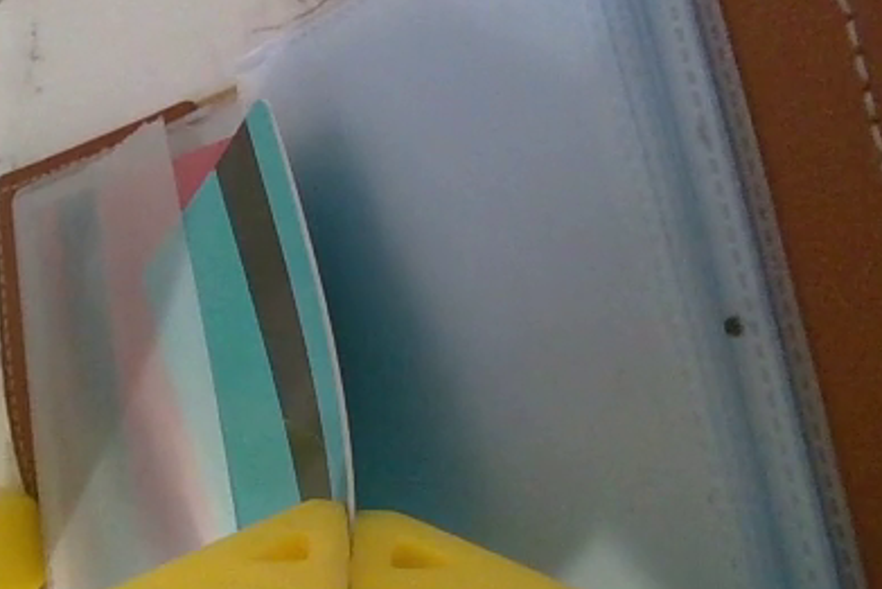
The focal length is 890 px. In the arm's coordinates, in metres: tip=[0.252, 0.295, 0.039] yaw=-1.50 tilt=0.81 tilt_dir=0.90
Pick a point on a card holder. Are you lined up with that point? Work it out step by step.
Card holder: pixel (853, 118)
Going straight down, the gripper lands at: (421, 530)
Error right in the image ≈ 0.046 m
Error up in the image ≈ 0.044 m
Image right, in the arm's axes = (cos(yaw), sin(yaw)) = (cos(-1.50), sin(-1.50)) = (0.071, -0.997)
Image up, in the arm's axes = (-sin(yaw), cos(yaw)) = (0.997, 0.071)
Move = error right * image right + error up * image up = 0.046 * (0.071, -0.997) + 0.044 * (0.997, 0.071) = (0.047, -0.043) m
Target = tip + move = (0.252, 0.295) + (0.047, -0.043) = (0.299, 0.252) m
Distance to move = sqrt(0.047^2 + (-0.043)^2) = 0.064 m
Lined up (within 0.02 m)? 0.064 >= 0.02, so no
